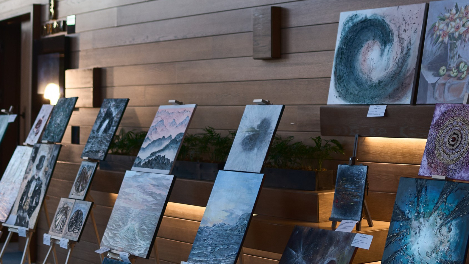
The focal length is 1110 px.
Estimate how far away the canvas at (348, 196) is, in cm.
616.3
